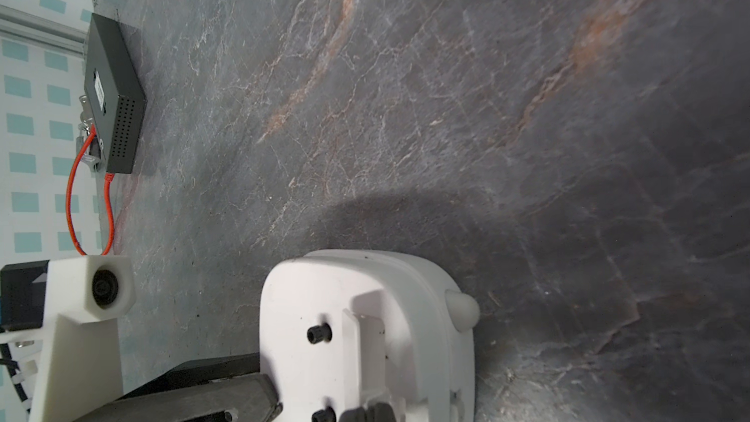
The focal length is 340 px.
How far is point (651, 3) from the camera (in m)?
0.090
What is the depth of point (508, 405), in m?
0.120
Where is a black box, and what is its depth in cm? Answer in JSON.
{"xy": [113, 89], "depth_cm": 36.2}
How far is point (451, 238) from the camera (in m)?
0.132
